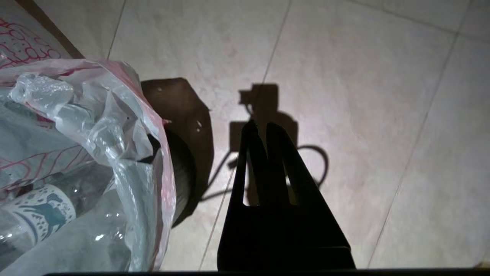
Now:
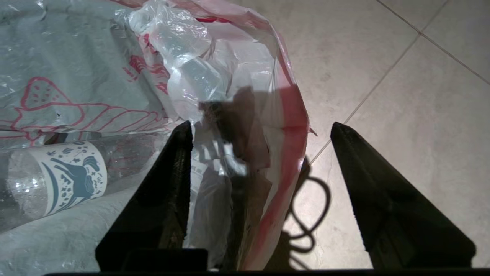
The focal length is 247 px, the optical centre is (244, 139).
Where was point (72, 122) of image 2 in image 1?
[22, 175]
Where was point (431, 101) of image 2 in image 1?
[326, 38]
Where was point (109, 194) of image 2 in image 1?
[81, 214]
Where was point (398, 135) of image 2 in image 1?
[309, 78]
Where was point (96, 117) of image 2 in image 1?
[40, 164]
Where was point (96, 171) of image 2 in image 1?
[60, 203]
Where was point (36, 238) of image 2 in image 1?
[32, 262]
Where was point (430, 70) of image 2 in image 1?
[317, 12]
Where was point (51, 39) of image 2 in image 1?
out of view
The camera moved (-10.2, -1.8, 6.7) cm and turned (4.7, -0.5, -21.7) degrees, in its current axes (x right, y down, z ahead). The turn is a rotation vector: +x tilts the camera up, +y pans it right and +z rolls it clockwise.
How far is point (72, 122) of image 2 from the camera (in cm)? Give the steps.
Same point in image 1: (22, 175)
Lens distortion: small
With the camera's turn undone = (22, 175) rotated by (-4.7, 0.5, 21.7) degrees = (24, 111)
Shift in x = 24 − 72 = -48 px
Pixels from centre = 24 − 244 = -220 px
Depth = (focal length × move right − pixels from centre × move ahead) / shift = (247 × (-10.2) − (-220) × 6.7) / (-48) = (-2519.4 − (-1474)) / (-48) = -1045.4 / (-48) = 21.8 cm
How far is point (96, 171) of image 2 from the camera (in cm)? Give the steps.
Same point in image 1: (60, 203)
Lens distortion: small
With the camera's turn undone = (60, 203) rotated by (-4.7, 0.5, 21.7) degrees = (47, 151)
Shift in x = 47 − 96 = -49 px
Pixels from centre = 47 − 244 = -197 px
Depth = (focal length × move right − pixels from centre × move ahead) / shift = (247 × (-10.2) − (-197) × 6.7) / (-49) = (-2519.4 − (-1319.9)) / (-49) = -1199.5 / (-49) = 24.5 cm
